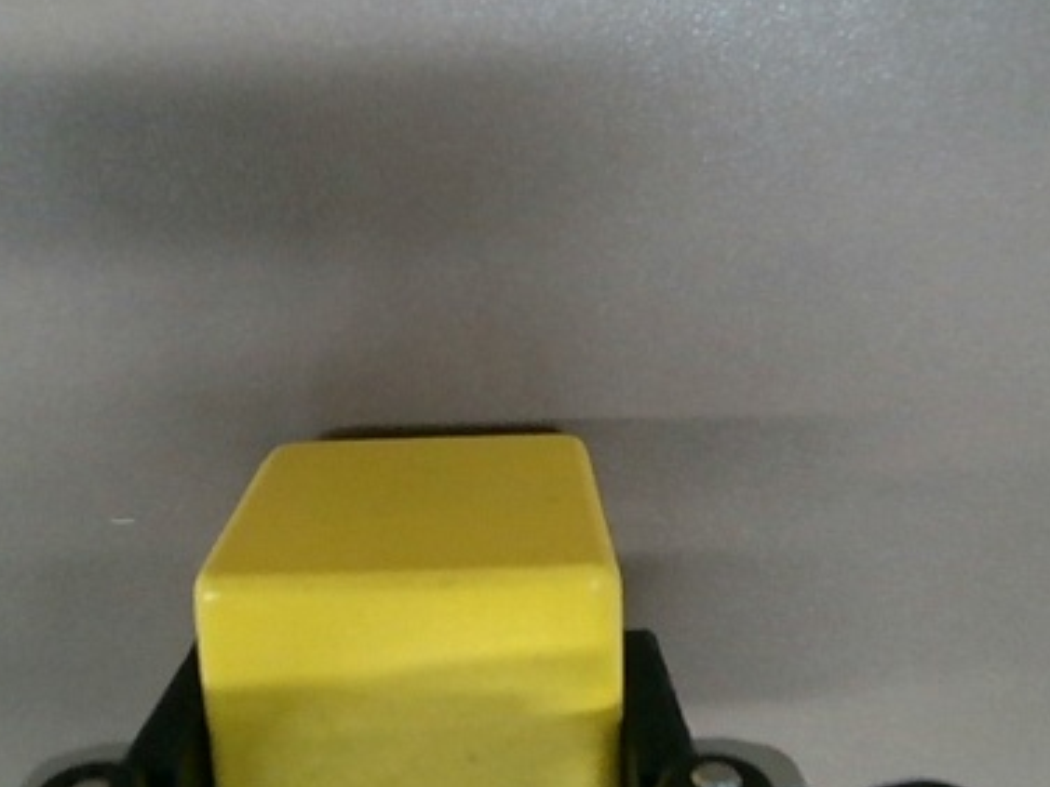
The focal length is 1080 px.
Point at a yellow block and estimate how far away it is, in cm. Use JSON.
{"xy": [409, 598], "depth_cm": 12.4}
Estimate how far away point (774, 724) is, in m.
0.18
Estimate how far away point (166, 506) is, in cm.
17.1
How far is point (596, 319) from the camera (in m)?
0.17
